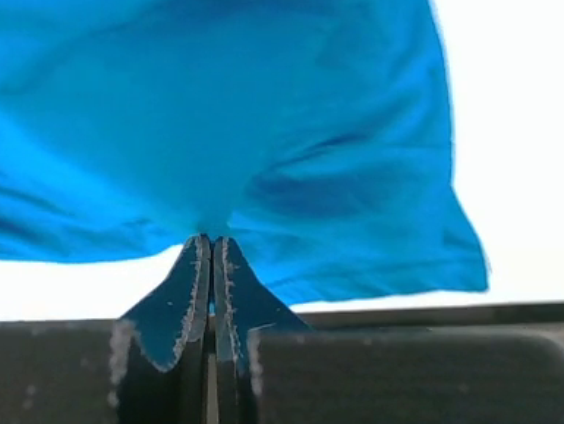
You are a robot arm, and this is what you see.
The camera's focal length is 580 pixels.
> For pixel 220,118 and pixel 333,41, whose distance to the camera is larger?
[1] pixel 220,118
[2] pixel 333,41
1
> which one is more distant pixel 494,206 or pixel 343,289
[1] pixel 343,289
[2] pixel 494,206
1
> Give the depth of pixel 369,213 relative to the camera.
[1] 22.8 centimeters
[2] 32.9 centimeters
2
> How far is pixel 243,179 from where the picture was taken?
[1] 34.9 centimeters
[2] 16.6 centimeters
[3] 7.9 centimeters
1
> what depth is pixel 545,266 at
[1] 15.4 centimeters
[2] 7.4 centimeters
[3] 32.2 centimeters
3
